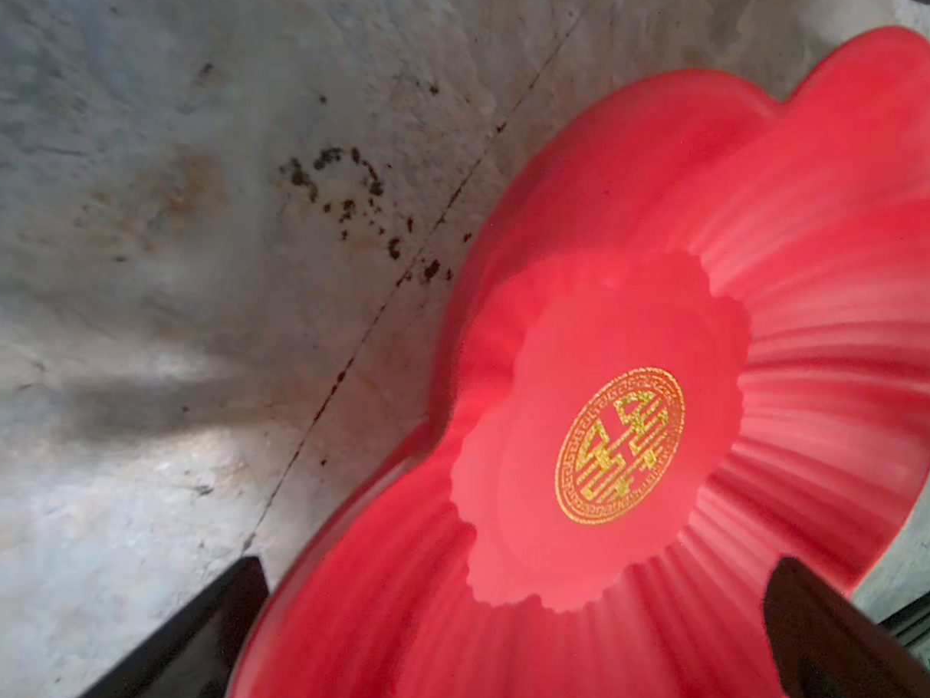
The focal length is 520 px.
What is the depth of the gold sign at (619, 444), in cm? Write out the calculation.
Physical size ≈ 6.0 cm
Endpoints: (579, 523), (659, 369)
Size in the image = sqrt((659 - 579)^2 + (523 - 369)^2) = 174 px
Distance from the camera = focal length * physical size / size in the image = 520 * 6.0 / 174 = 17.9 cm
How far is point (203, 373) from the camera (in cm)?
11.1
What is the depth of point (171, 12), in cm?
9.0
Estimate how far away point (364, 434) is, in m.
0.135
